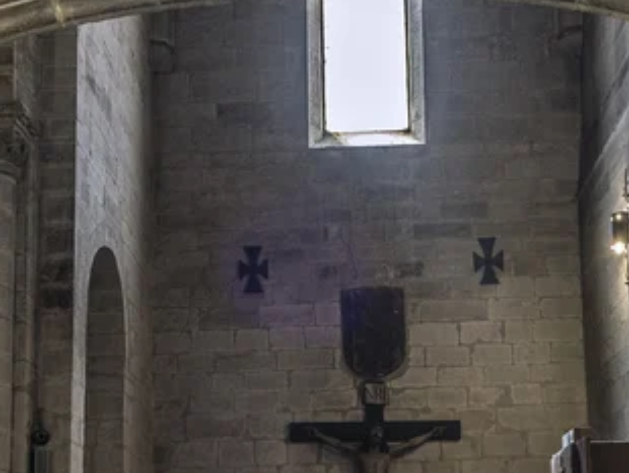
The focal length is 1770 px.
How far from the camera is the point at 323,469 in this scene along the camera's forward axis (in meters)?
14.6

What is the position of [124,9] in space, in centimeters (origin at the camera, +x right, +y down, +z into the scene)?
(-81, -97, 749)

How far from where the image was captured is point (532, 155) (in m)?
15.2

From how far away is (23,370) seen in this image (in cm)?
1084

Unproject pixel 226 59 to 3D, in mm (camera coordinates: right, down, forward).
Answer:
(-772, -1544, 15431)

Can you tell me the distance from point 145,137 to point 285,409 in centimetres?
257

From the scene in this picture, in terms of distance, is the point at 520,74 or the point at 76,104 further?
the point at 520,74

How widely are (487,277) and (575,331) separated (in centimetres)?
86

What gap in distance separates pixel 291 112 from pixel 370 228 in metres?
1.23

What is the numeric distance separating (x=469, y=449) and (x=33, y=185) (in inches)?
199

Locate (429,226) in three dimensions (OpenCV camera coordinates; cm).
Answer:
(98, -9, 1511)

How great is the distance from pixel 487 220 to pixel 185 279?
8.64 ft

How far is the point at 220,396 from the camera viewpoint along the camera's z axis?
48.7ft

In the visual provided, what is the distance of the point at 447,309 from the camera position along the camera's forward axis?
1494 cm

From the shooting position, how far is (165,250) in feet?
49.6

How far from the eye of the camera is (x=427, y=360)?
48.7 feet

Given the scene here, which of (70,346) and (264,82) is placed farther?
(264,82)

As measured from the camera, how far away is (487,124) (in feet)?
50.2

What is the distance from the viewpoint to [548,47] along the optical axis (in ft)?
50.3

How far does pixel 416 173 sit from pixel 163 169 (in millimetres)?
2189

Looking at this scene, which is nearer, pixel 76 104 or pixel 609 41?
pixel 76 104
